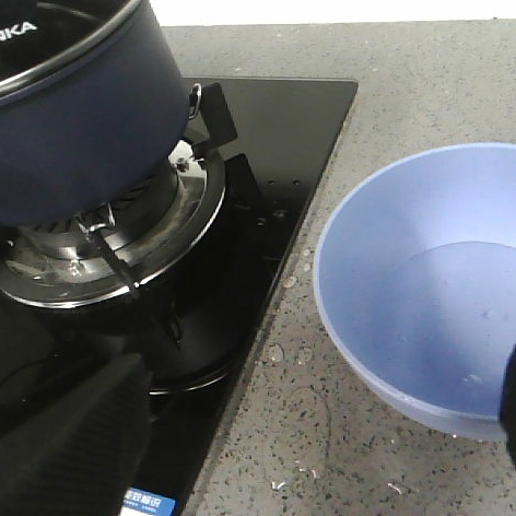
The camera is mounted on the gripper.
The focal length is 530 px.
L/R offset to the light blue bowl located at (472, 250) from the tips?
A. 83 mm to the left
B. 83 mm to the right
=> B.
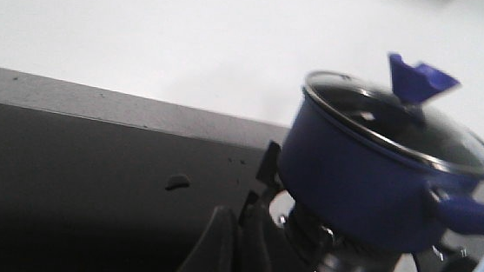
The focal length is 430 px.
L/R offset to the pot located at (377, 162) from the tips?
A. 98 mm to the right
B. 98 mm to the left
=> A.
